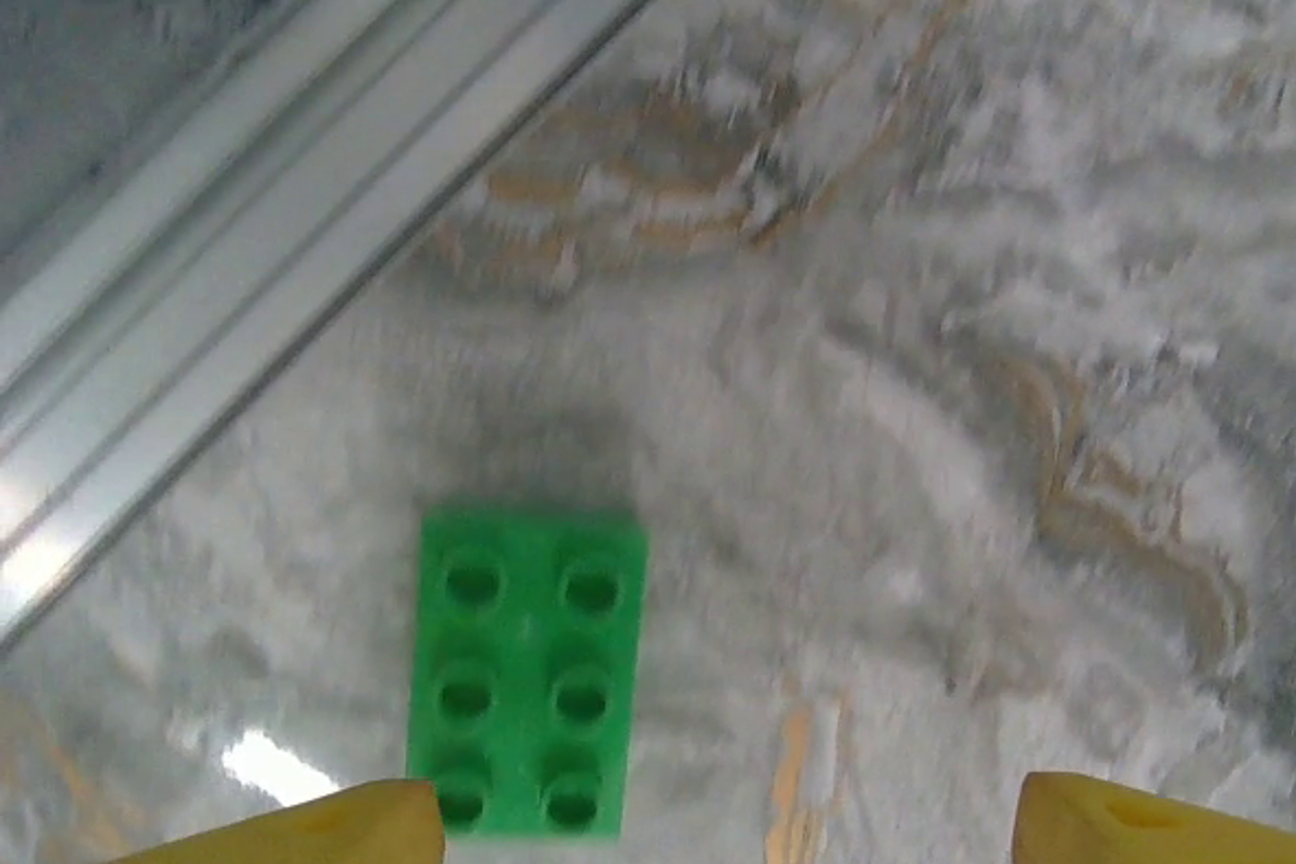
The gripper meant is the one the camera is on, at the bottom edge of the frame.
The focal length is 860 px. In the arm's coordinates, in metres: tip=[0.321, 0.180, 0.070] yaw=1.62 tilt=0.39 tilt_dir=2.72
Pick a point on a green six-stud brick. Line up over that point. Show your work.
Green six-stud brick: pixel (529, 676)
Where the gripper would land: (665, 672)
Gap right in the image ≈ -0.022 m
Gap up in the image ≈ 0.007 m
Image right, in the arm's axes = (cos(yaw), sin(yaw)) = (cos(1.62), sin(1.62)) = (-0.049, 0.999)
Image up, in the arm's axes = (-sin(yaw), cos(yaw)) = (-0.999, -0.049)
Move = gap right · image right + gap up · image up = -0.022 · (-0.049, 0.999) + 0.007 · (-0.999, -0.049) = (-0.006, -0.022) m
Target = tip + move = (0.321, 0.180) + (-0.006, -0.022) = (0.315, 0.158) m
Length of the move = √((-0.006)² + (-0.022)²) = 0.023 m
Lined up to begin with (within 0.02 m)? 0.023 ≥ 0.02, so no
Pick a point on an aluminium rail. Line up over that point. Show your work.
Aluminium rail: pixel (222, 262)
Where the gripper would land: (665, 672)
Gap right in the image ≈ -0.068 m
Gap up in the image ≈ 0.068 m
Image right, in the arm's axes = (cos(yaw), sin(yaw)) = (cos(1.62), sin(1.62)) = (-0.049, 0.999)
Image up, in the arm's axes = (-sin(yaw), cos(yaw)) = (-0.999, -0.049)
Move = gap right · image right + gap up · image up = -0.068 · (-0.049, 0.999) + 0.068 · (-0.999, -0.049) = (-0.065, -0.071) m
Target = tip + move = (0.321, 0.180) + (-0.065, -0.071) = (0.256, 0.109) m
Length of the move = √((-0.065)² + (-0.071)²) = 0.096 m
Lined up to begin with (within 0.02 m)? 0.096 ≥ 0.02, so no
